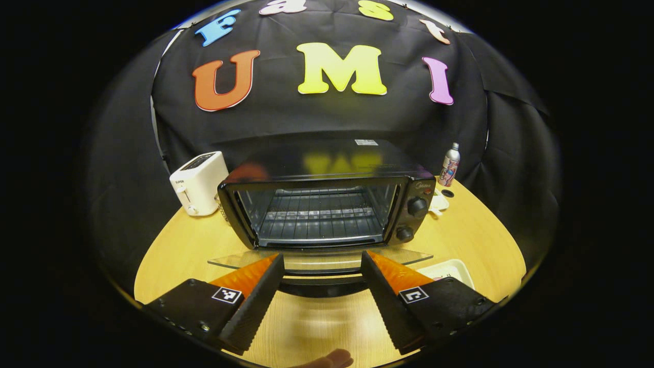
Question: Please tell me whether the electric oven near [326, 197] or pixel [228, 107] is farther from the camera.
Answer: pixel [228, 107]

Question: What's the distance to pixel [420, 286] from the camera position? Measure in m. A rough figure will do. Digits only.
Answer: 0.07

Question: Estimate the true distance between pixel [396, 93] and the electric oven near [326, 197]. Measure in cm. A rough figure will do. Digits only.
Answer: 56

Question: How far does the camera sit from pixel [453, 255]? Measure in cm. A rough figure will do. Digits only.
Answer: 25

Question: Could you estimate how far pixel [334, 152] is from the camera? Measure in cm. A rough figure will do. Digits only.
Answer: 29

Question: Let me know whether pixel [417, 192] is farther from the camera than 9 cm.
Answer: Yes

